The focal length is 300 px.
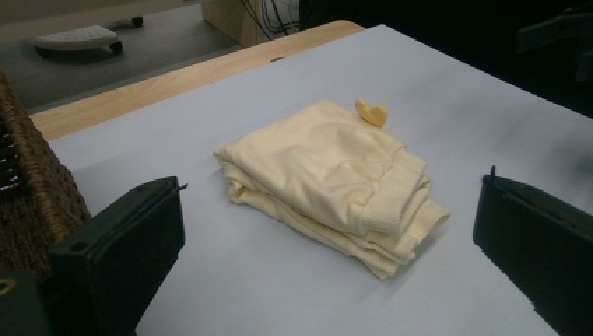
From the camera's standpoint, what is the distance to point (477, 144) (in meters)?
0.387

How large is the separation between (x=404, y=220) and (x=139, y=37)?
6.753 ft

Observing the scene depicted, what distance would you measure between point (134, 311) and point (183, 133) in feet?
1.059

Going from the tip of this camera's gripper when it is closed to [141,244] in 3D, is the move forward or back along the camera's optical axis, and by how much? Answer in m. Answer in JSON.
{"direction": "back", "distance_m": 0.045}

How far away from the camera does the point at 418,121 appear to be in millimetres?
414

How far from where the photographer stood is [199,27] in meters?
1.963

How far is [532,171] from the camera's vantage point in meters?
0.361

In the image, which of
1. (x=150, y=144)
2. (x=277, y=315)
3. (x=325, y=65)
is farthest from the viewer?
(x=325, y=65)

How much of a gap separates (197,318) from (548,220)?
23.1cm

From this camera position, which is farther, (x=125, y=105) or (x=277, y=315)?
(x=125, y=105)

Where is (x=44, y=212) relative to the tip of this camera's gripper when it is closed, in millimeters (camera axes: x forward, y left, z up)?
(41, 139, -15)

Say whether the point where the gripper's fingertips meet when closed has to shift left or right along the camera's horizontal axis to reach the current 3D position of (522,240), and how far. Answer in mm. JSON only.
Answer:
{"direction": "right", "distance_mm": 42}

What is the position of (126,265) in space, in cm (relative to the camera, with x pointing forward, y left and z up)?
(6.3, 3.6, -2.0)

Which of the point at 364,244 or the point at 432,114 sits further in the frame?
the point at 432,114

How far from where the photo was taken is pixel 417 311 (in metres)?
0.241

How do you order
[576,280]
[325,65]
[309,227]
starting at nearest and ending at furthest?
[576,280], [309,227], [325,65]

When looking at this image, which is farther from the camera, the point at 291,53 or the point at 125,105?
the point at 291,53

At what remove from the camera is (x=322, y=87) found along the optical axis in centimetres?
45.3

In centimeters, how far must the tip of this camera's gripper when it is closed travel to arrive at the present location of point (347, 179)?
15.0

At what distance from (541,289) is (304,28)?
1.701 meters

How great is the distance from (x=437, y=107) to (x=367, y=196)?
0.272m

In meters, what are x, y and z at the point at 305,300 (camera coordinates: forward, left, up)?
(0.241, -0.007, -0.105)

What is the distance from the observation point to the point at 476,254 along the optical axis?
0.917ft

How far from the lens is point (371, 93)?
453mm

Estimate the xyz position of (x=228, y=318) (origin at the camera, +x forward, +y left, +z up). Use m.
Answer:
(0.228, 0.052, -0.114)

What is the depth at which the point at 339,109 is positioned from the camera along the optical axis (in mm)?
364

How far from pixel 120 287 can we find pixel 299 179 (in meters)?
0.202
